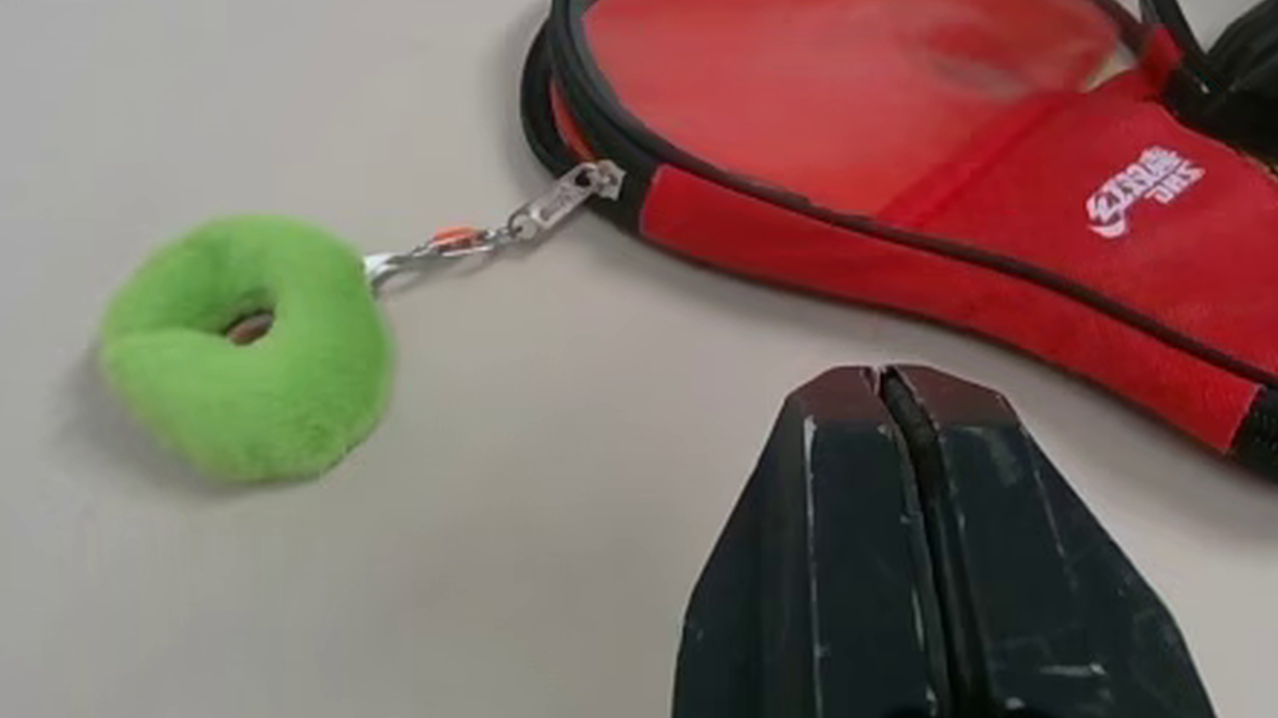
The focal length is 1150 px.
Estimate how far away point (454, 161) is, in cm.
30.1
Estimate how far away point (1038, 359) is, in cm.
26.0
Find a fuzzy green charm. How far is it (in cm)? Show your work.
Location: (245, 344)
Edge pixels: (162, 251), (355, 444)
Span in the image = √((355 − 162)² + (444 − 251)²) = 273 px
Physical span ≈ 5.8 cm
Distance from the camera = focal length × physical span ÷ span in the image = 1150 × 5.8 ÷ 273 = 24.4 cm
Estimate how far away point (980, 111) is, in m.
0.28
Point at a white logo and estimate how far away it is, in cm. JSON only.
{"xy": [1163, 172], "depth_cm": 26.1}
